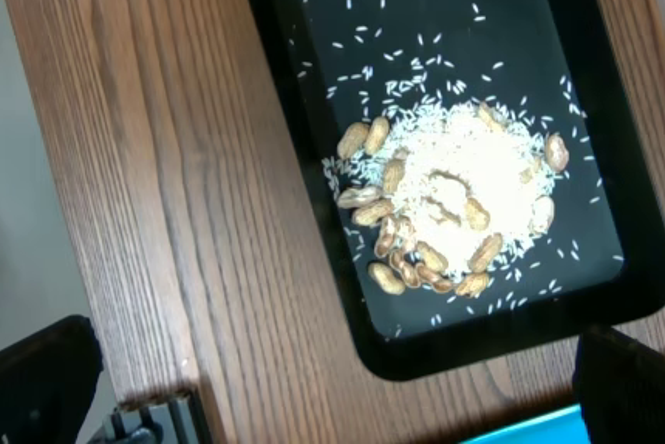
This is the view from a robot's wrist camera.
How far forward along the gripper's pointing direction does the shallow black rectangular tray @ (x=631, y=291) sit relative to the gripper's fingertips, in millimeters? 175 millimeters
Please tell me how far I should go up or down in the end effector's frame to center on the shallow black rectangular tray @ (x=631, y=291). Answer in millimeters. 135 millimeters down
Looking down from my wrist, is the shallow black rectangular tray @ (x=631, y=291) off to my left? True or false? False
